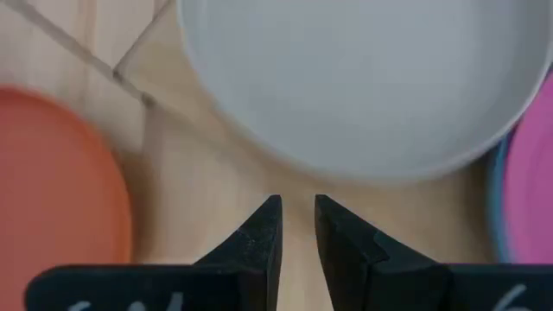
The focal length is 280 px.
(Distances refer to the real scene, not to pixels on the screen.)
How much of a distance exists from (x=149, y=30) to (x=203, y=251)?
0.153 m

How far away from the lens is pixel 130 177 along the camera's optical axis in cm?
20.5

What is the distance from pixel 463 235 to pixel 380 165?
0.253 feet

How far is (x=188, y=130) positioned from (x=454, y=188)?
184mm

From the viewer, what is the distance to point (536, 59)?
0.433 ft

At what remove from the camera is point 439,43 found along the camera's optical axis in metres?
0.162

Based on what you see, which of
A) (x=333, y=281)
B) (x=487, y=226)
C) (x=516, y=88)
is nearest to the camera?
(x=333, y=281)

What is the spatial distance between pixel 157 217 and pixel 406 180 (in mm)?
167

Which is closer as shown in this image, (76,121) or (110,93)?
(76,121)

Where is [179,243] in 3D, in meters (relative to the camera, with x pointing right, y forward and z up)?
(-0.069, 0.201, -0.062)

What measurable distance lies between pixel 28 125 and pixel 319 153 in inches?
7.94

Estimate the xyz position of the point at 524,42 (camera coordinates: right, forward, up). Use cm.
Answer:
(12.5, 13.9, 5.7)

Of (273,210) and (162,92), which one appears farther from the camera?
(162,92)

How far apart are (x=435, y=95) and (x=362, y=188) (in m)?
0.067

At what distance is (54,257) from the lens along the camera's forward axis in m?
0.194

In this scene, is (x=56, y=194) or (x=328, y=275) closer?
(x=328, y=275)

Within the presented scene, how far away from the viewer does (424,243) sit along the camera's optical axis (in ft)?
0.539

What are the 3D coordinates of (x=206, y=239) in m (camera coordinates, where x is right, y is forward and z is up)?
(-0.050, 0.202, -0.060)

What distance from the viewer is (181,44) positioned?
0.174 metres

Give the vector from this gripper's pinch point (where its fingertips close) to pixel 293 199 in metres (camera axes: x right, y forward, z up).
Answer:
(0.003, 0.097, -0.013)

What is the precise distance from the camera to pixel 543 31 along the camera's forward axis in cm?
13.3

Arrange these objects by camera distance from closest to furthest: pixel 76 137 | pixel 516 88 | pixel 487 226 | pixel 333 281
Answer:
pixel 333 281, pixel 516 88, pixel 487 226, pixel 76 137

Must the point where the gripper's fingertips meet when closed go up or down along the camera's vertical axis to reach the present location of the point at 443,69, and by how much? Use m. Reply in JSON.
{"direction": "up", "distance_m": 0.068}

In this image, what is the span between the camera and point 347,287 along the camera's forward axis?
0.074 meters

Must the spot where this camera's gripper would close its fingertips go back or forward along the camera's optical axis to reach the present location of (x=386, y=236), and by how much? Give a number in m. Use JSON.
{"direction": "back", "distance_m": 0.038}

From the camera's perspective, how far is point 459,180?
17.0 centimetres

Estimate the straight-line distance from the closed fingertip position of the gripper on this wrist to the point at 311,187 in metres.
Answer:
0.099
